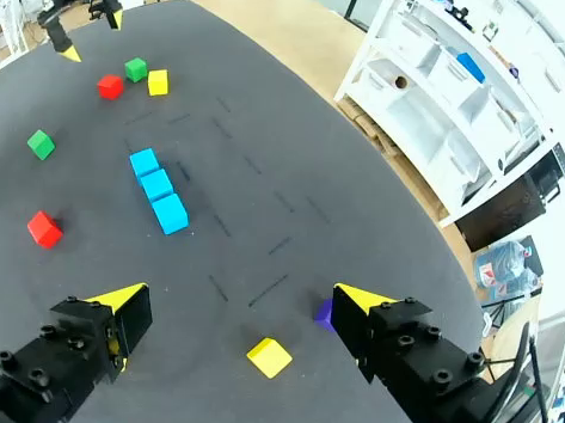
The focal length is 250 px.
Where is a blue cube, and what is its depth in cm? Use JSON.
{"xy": [169, 210], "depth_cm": 25.8}
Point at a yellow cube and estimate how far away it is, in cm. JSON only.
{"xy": [268, 356], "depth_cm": 20.5}
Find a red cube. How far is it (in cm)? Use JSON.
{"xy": [42, 226], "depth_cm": 21.8}
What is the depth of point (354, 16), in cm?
243.5
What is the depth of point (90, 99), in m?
0.350
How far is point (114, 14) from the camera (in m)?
0.278
